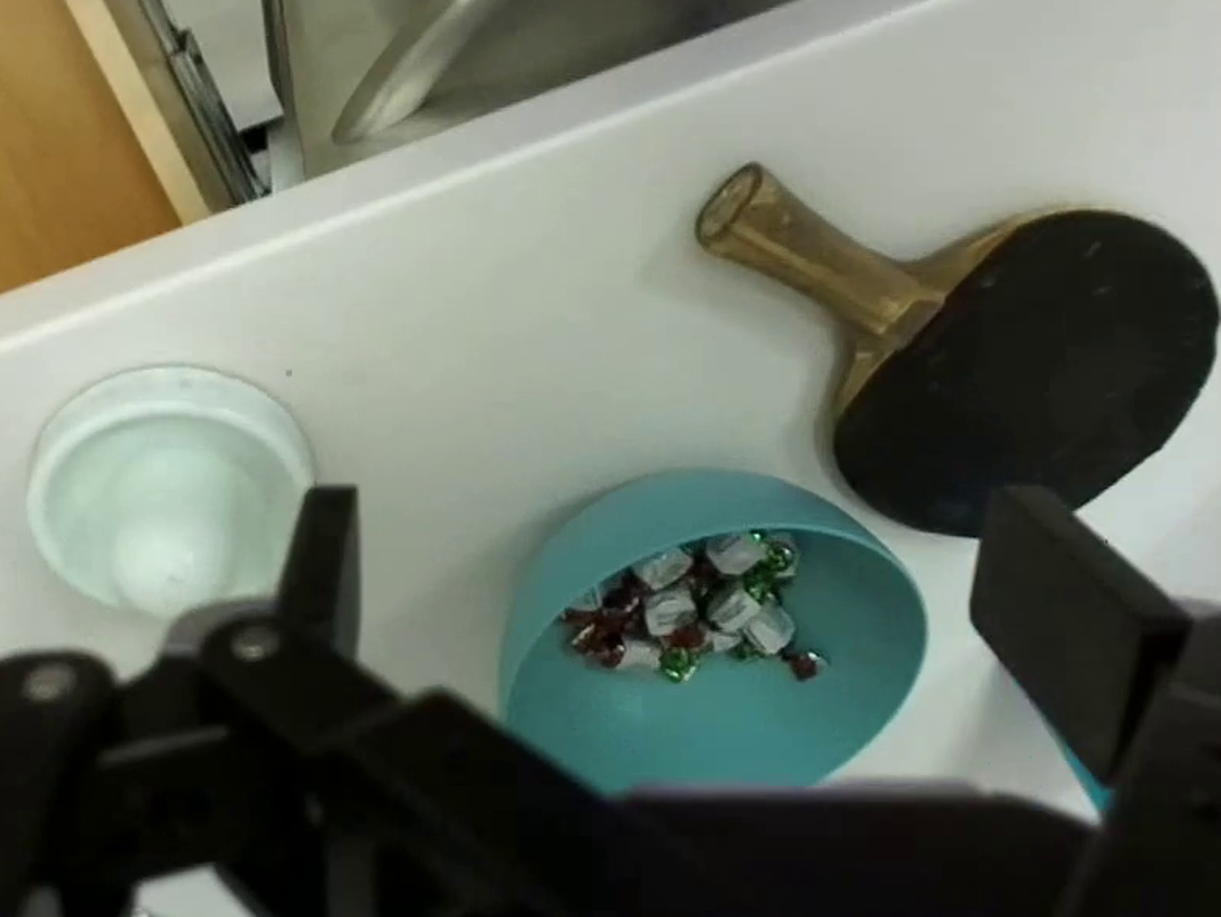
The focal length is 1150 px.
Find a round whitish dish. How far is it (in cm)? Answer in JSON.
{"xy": [106, 483], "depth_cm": 41.3}
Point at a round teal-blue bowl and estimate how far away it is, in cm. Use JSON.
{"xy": [694, 720], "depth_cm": 52.6}
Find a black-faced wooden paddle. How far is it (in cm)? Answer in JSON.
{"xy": [1028, 377], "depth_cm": 44.9}
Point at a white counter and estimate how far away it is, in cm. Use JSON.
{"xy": [442, 289], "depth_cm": 40.2}
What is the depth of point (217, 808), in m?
0.12
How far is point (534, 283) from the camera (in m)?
0.41
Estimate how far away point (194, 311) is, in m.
0.39
